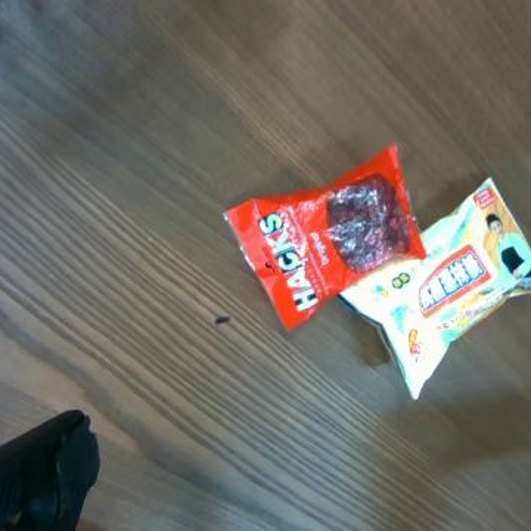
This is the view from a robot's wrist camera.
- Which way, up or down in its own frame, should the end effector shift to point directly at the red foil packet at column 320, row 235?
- It's down in the gripper's frame.
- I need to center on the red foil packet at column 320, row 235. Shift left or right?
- Confirmed: left.
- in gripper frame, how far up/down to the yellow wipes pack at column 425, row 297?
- Move 16.1 centimeters down.
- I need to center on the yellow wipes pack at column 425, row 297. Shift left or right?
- Confirmed: right.
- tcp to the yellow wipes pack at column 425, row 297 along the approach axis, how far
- Approx. 33.8 centimeters.
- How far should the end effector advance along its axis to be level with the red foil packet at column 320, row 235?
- Roughly 30.8 centimeters ahead of the tips.
